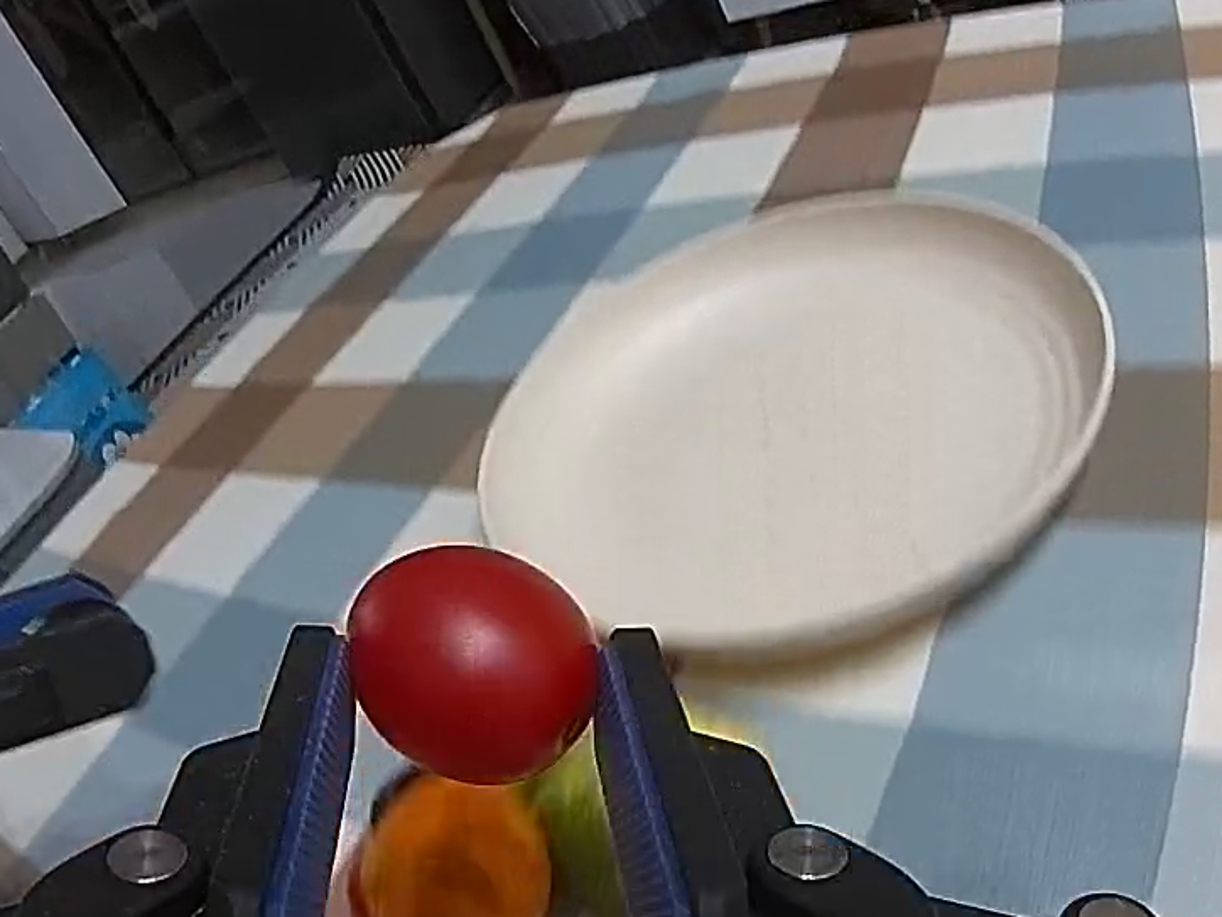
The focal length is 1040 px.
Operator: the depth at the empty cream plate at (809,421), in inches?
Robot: 12.3 in
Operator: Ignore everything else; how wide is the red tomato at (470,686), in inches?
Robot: 1.2 in
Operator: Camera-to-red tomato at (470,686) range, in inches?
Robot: 4.5 in
